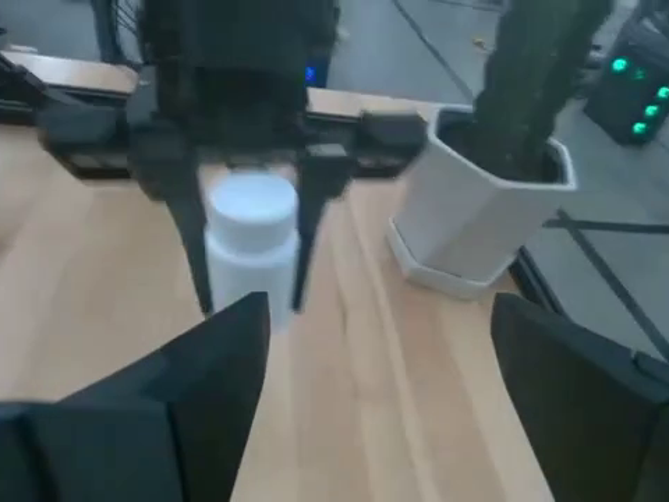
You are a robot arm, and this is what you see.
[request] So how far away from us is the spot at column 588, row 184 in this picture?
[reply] 259.6 cm.
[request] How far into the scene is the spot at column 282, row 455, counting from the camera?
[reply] 30.3 cm.
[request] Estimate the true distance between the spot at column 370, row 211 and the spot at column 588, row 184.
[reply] 254.6 cm.
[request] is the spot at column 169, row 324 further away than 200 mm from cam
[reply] Yes.
